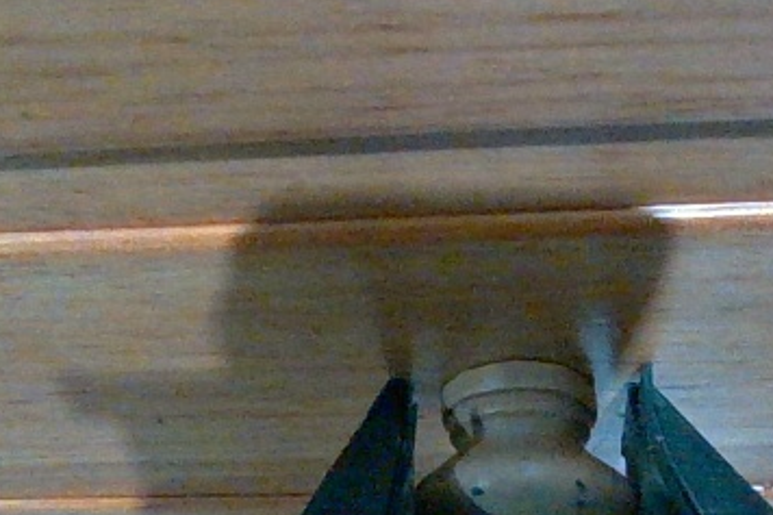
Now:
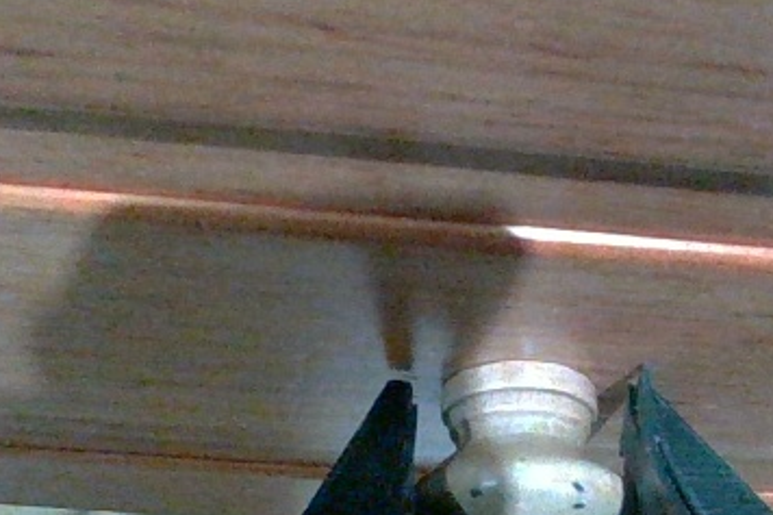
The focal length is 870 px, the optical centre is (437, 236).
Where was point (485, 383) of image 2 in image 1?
moved
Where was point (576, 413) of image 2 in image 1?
moved
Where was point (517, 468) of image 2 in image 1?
moved
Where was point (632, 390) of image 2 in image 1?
on the gripper
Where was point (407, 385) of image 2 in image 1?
on the gripper
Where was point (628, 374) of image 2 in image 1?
moved
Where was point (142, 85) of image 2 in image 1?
moved
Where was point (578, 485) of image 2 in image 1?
moved
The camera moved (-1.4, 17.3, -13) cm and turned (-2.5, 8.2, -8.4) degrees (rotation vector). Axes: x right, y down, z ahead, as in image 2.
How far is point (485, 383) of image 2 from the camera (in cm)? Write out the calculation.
Same point in image 1: it moved, so can't triangulate
Estimated depth ~ 9.2 cm
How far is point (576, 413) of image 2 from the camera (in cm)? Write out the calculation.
Same point in image 1: it moved, so can't triangulate
Estimated depth ~ 9.2 cm
